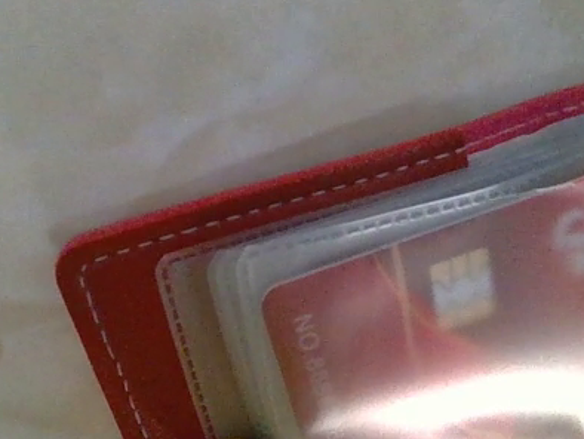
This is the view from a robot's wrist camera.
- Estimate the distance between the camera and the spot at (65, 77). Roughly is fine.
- 69 millimeters
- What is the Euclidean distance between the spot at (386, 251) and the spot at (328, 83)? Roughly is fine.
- 24 millimeters
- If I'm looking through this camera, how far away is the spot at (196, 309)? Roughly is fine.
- 79 millimeters
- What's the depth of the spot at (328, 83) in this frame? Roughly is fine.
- 81 millimeters
